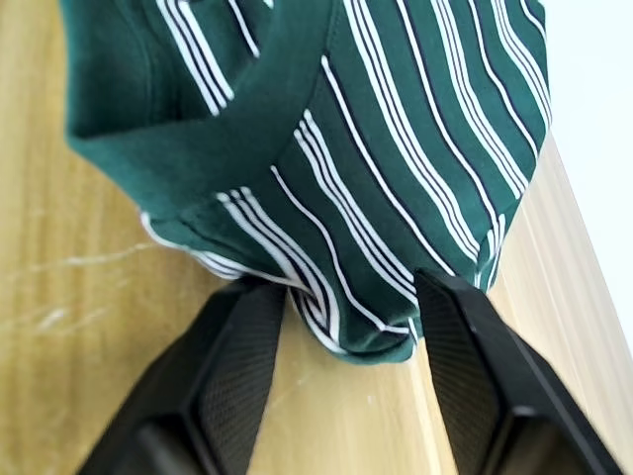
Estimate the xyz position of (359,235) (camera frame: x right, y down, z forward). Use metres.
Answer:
(0.015, -0.007, 0.116)

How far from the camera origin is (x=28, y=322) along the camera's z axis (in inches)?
2.79

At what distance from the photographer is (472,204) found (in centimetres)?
16.2

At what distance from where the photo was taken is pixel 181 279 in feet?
0.280

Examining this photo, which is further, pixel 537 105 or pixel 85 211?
pixel 537 105

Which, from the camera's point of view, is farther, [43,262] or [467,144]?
[467,144]

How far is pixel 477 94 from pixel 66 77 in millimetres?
180

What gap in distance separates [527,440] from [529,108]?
0.627 ft

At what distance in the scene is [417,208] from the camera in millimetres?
141

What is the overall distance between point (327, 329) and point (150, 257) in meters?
0.061

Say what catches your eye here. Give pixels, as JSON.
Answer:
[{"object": "shirt", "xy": [346, 326]}]

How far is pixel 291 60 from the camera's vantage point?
0.326ft

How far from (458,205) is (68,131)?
0.159 m

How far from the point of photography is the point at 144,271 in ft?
0.275

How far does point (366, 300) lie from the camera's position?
0.116 metres

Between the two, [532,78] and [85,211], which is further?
[532,78]

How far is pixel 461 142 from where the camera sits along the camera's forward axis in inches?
6.34

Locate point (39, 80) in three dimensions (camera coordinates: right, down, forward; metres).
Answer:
(-0.080, -0.049, 0.083)
